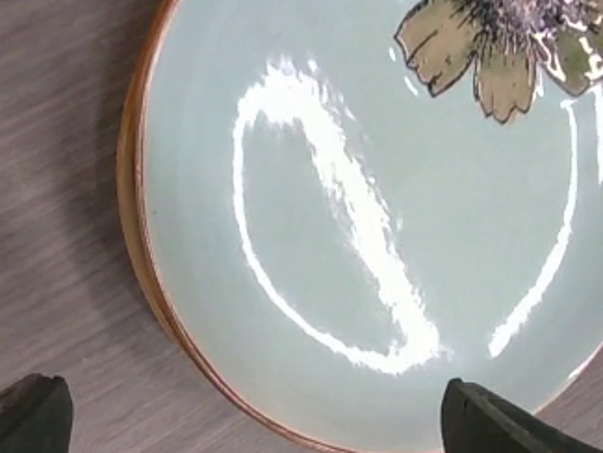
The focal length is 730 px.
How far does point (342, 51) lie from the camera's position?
237mm

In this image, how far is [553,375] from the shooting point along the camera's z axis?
268 mm

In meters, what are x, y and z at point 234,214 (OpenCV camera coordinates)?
(-0.020, -0.003, 0.220)

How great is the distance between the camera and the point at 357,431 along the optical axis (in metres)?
0.239

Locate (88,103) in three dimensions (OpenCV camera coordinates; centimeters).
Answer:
(-6.7, -3.8, 23.1)

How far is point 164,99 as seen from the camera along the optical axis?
20.7cm

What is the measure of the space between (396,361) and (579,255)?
84mm

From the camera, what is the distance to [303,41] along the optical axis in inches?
9.06

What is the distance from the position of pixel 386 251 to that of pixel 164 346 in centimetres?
8.3

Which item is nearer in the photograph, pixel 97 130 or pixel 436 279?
pixel 97 130

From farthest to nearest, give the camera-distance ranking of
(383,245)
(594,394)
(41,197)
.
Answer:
(594,394) → (383,245) → (41,197)

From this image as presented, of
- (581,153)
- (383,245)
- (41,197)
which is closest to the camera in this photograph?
(41,197)

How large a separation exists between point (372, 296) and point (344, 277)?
0.041 ft

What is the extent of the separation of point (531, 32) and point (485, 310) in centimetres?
9.8

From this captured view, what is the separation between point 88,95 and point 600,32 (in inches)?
6.99

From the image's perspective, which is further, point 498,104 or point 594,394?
point 594,394

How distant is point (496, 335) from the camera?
265 mm

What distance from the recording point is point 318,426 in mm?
233

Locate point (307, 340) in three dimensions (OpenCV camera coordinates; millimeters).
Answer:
(2, 37, 231)

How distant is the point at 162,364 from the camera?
0.815 ft

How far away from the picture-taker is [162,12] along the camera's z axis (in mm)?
208

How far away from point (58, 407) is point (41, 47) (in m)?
0.130
